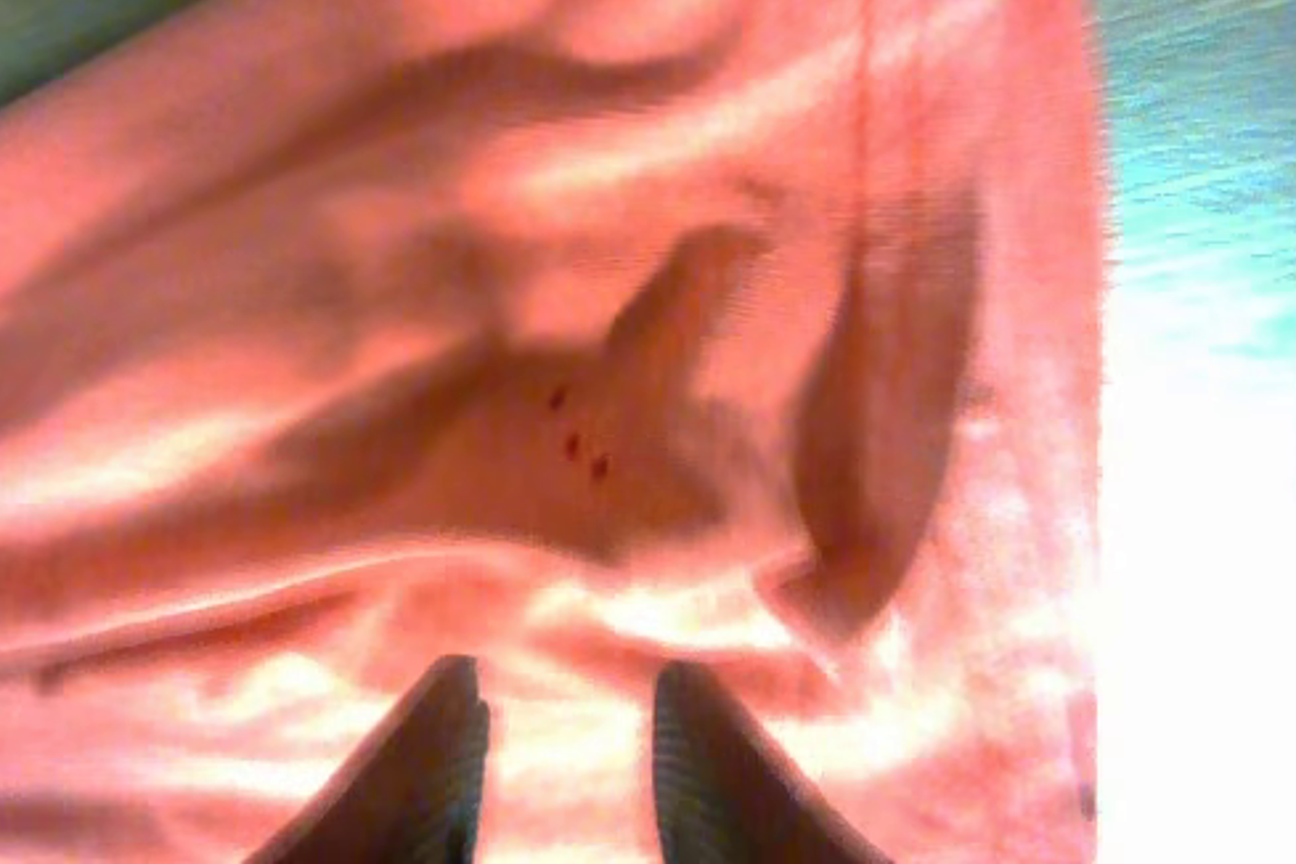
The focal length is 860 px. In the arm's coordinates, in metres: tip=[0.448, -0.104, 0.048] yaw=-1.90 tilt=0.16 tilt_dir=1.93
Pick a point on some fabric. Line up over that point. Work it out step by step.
Fabric: at (494, 316)
Where the gripper would land: (596, 496)
Offset right in the image ≈ -0.017 m
Offset up in the image ≈ 0.024 m
Image right, in the arm's axes = (cos(yaw), sin(yaw)) = (cos(-1.90), sin(-1.90)) = (-0.323, -0.946)
Image up, in the arm's axes = (-sin(yaw), cos(yaw)) = (0.946, -0.323)
Move = offset right × image right + offset up × image up = -0.017 × (-0.323, -0.946) + 0.024 × (0.946, -0.323) = (0.028, 0.008) m
New position = tip + move = (0.448, -0.104) + (0.028, 0.008) = (0.476, -0.096) m
Distance to move = √(0.028² + 0.008²) = 0.029 m
Lined up before moving (within 0.02 m)? 0.029 ≥ 0.02, so no
